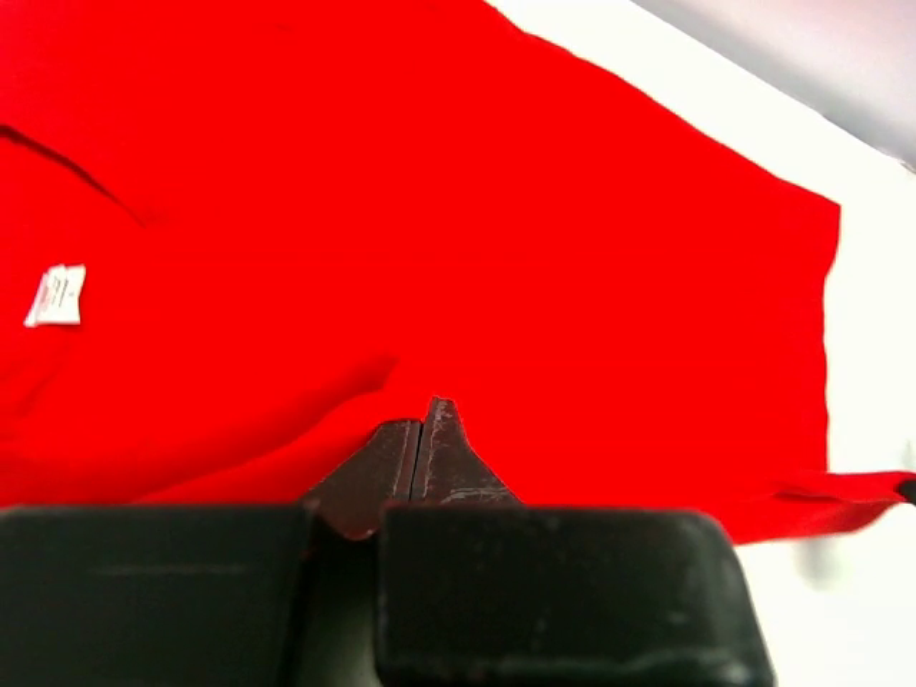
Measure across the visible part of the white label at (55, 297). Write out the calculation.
True size ≈ 2.6 cm
Opposite edges: (55, 266), (55, 324)
Apparent size = 324 - 266 = 58 px
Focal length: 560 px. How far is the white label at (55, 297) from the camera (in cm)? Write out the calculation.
Distance = focal length × true size / apparent size = 560 × 2.6 / 58 = 25.1 cm
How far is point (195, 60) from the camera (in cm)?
28.9
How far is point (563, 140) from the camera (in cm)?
38.9
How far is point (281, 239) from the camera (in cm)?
30.1
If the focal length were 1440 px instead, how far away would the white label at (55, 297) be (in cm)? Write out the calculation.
Distance = focal length × true size / apparent size = 1440 × 2.6 / 58 = 64.6 cm
